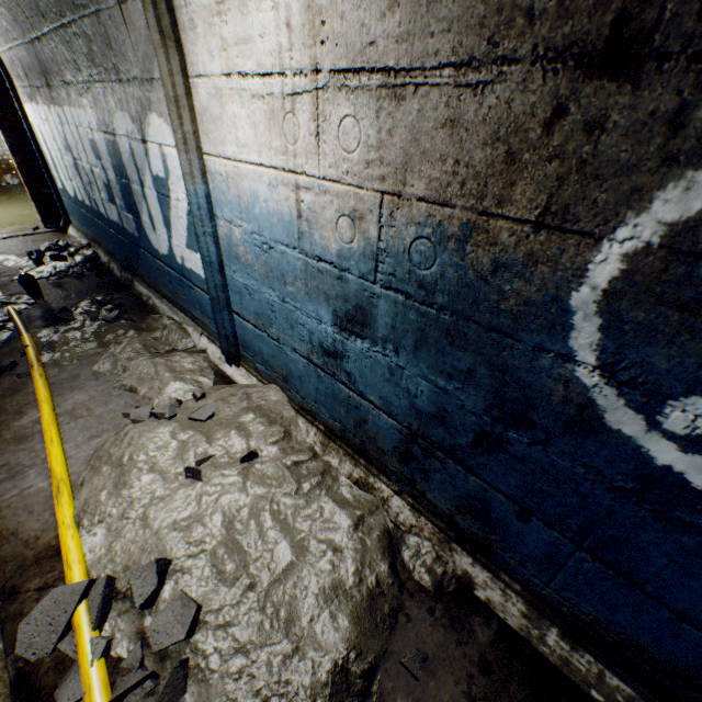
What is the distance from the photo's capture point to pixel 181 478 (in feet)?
6.53

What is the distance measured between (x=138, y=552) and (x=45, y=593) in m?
0.40

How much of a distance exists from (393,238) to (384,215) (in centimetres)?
9

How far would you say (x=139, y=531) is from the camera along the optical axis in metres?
1.74

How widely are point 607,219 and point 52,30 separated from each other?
421cm

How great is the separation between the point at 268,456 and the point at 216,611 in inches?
32.1

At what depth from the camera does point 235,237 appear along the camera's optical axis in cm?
206

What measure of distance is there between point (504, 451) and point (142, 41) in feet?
9.05

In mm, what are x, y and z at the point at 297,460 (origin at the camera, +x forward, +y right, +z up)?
(2143, -325, -666)

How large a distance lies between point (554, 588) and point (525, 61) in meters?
1.73

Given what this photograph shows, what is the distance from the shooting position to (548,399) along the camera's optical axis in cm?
108

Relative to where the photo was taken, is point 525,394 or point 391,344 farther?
point 391,344

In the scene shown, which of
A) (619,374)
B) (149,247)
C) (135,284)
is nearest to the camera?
(619,374)

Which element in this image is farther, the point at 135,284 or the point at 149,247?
the point at 135,284

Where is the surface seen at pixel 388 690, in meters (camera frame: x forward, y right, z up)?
(1.35, 0.15, -1.30)

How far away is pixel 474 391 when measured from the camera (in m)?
1.27

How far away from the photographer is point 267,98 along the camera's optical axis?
4.68 ft

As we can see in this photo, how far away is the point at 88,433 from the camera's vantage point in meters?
2.34

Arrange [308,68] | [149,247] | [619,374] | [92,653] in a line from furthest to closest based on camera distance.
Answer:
[149,247] > [92,653] > [308,68] > [619,374]

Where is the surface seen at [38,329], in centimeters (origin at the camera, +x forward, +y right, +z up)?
(336, -299, 20)

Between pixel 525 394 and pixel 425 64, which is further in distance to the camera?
pixel 525 394

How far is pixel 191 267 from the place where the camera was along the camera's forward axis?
8.97ft

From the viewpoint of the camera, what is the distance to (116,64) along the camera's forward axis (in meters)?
2.27
